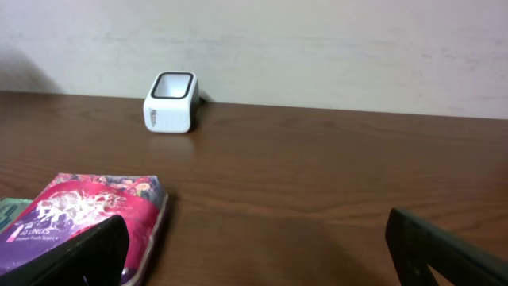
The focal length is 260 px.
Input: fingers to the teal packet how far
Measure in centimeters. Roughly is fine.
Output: Approximately 32 cm.
